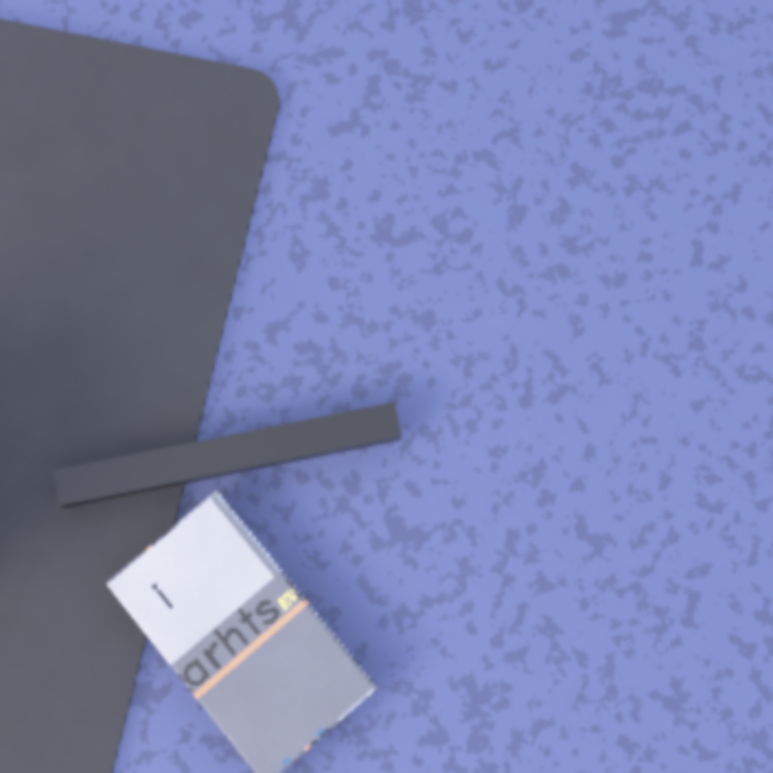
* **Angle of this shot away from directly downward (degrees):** 10 degrees
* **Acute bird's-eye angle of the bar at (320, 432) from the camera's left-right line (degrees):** 11 degrees
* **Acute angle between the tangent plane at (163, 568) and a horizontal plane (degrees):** 0 degrees
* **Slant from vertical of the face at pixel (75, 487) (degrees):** 90 degrees
